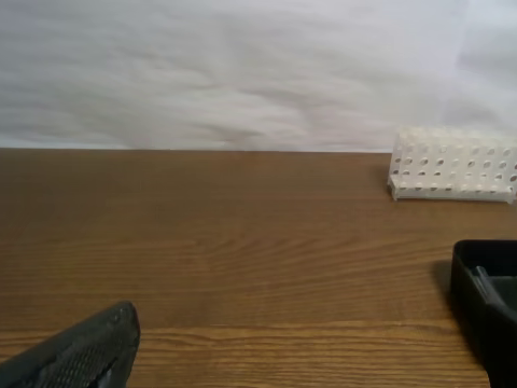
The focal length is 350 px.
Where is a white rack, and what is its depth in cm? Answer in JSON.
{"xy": [450, 165], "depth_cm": 47.3}
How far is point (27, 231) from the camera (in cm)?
41.0
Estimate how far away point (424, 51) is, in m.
0.563
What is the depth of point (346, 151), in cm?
64.9
